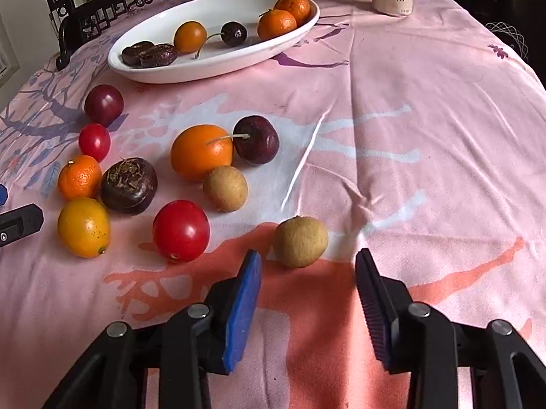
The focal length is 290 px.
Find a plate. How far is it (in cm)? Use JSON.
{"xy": [245, 5], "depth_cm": 35.4}
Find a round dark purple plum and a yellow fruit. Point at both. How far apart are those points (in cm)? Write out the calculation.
Round dark purple plum: at (258, 147), depth ≈ 16.4 cm
Yellow fruit: at (83, 226), depth ≈ 12.1 cm
Difference in the image plane ≈ 10.7 cm
Depth difference = 16.4 − 12.1 = 4.3 cm
Total distance = √(difference in the image plane² + depth difference²) = √(10.7² + 4.3²) = 11.5 cm
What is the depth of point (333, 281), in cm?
13.2
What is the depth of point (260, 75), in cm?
24.6
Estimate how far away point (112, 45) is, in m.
0.350
